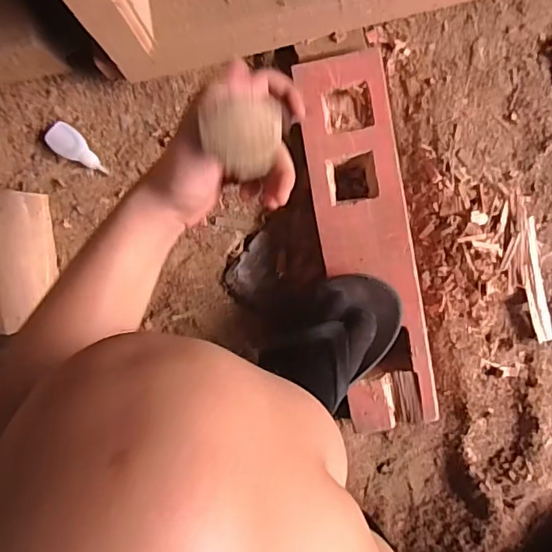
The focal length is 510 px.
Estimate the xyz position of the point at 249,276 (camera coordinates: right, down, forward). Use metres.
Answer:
(-0.032, 0.001, 0.613)

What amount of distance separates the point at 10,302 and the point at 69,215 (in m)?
0.143

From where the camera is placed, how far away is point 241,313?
61.4 centimetres

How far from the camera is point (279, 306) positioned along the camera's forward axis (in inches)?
24.18

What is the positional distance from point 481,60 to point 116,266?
45.7cm

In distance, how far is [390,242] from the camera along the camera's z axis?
0.551 m

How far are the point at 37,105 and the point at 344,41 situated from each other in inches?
14.36

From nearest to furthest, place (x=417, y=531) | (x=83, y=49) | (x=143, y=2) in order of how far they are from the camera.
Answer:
(x=143, y=2) < (x=83, y=49) < (x=417, y=531)

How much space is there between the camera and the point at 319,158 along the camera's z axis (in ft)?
1.802

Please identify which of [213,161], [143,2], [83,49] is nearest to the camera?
[213,161]

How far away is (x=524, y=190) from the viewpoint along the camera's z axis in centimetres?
57.3

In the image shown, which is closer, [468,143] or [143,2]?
[143,2]

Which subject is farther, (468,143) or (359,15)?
(468,143)

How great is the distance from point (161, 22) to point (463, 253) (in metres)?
0.404

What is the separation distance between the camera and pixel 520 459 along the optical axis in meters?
0.602

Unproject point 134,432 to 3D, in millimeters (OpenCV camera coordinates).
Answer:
(-45, 50, 161)

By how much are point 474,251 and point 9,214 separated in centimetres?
50.6

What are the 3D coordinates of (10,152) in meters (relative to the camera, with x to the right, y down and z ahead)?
(-0.319, -0.148, 0.610)

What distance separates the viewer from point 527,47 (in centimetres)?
55.1

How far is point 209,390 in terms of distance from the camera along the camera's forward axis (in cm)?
18.9

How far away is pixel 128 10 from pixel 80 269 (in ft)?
0.864

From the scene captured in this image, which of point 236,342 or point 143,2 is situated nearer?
point 143,2

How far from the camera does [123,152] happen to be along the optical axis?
0.611m
